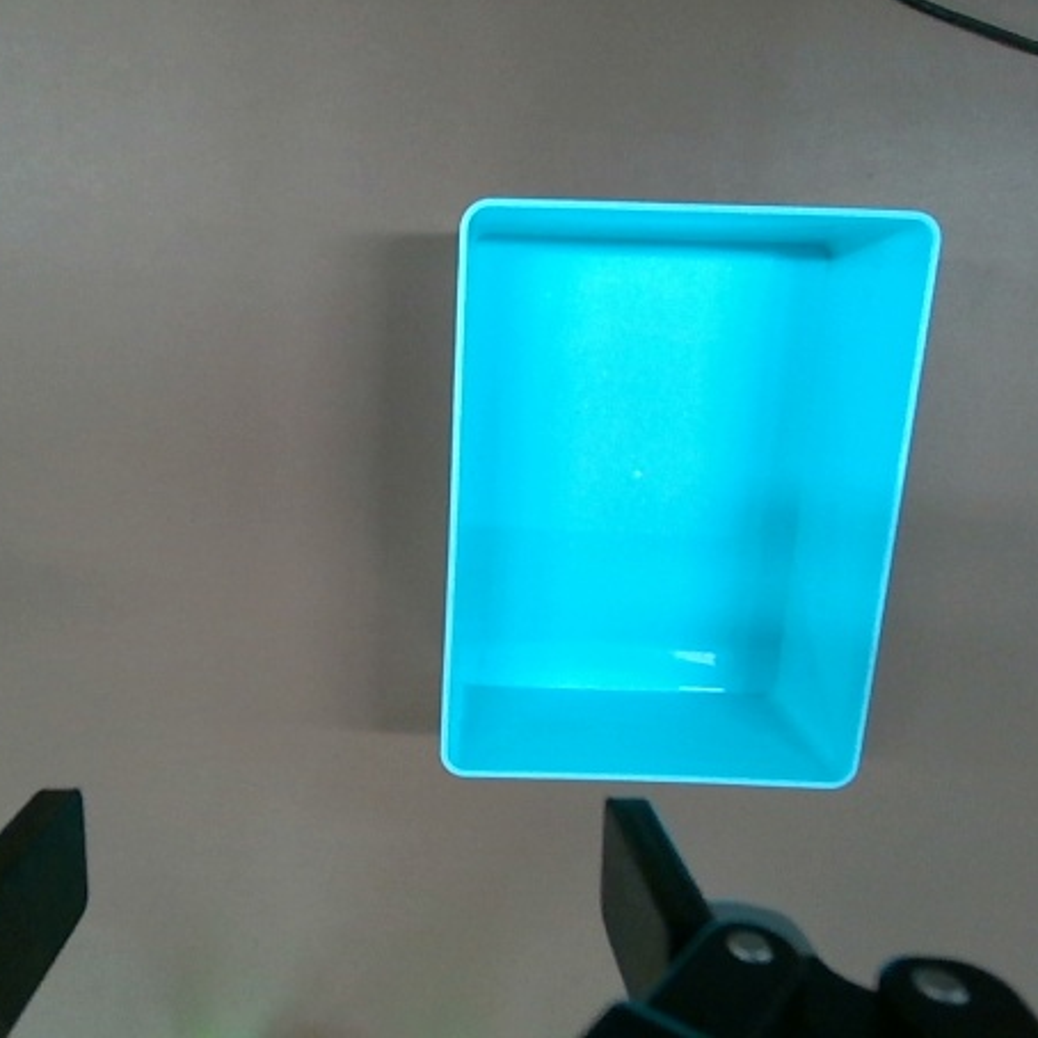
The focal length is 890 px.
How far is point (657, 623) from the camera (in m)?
0.59
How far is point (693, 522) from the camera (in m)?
0.58
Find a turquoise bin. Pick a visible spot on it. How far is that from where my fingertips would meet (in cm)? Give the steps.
Where the fingertips would meet: at (351, 815), depth ≈ 16.4 cm
Turquoise bin: at (687, 376), depth ≈ 55.5 cm
Ahead = object depth - fingertip depth = 55.5 - 16.4 = 39.1 cm
Right of the fingertips ≈ 18.4 cm
Down from the fingertips ≈ -13.3 cm
Distance = √(ahead² + right² + down²) = √(39.1² + 18.4² + (-13.3)²) = 45.2 cm
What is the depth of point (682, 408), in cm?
55.9
